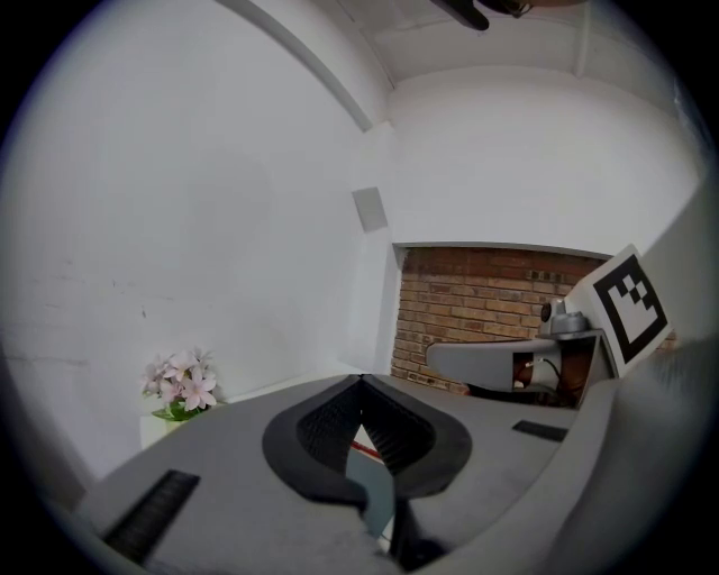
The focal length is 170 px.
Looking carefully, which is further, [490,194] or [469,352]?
[490,194]

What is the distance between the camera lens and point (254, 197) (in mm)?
450

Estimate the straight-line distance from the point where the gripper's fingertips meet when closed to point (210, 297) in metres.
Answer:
0.50

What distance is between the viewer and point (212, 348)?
0.37 meters

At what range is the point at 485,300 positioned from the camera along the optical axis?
2.610 ft

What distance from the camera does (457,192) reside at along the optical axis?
2.520ft

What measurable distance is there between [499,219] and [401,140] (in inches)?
33.70

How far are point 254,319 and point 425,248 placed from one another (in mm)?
972

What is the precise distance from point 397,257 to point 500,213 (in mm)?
619

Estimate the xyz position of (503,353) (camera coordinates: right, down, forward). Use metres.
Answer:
(0.094, 0.045, 0.088)

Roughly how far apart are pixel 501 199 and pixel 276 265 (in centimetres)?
107.2

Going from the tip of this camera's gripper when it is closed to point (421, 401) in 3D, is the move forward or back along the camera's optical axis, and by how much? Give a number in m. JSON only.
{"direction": "back", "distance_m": 0.045}

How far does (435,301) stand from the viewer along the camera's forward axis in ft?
3.09

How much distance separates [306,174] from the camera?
0.61 metres

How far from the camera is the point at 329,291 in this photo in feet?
2.58

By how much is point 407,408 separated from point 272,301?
0.58 m

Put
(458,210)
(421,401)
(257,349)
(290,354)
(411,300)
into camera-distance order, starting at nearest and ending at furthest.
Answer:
(421,401), (257,349), (290,354), (458,210), (411,300)

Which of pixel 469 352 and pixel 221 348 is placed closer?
pixel 469 352

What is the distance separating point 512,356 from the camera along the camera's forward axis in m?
0.08

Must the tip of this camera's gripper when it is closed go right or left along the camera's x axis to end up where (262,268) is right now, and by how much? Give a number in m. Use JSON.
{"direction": "left", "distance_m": 0.331}

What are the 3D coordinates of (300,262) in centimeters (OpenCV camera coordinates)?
(-23.8, -9.2, 63.3)

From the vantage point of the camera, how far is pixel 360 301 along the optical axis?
94.2 centimetres

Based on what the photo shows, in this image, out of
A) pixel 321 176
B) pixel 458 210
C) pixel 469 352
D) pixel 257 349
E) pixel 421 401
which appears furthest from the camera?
pixel 458 210

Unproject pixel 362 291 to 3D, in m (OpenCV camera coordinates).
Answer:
(0.004, 0.031, 0.943)

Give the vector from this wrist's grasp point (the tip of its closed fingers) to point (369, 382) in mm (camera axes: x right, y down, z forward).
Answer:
(-4, 5, -17)

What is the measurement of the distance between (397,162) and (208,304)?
1221mm

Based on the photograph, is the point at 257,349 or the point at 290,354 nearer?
the point at 257,349
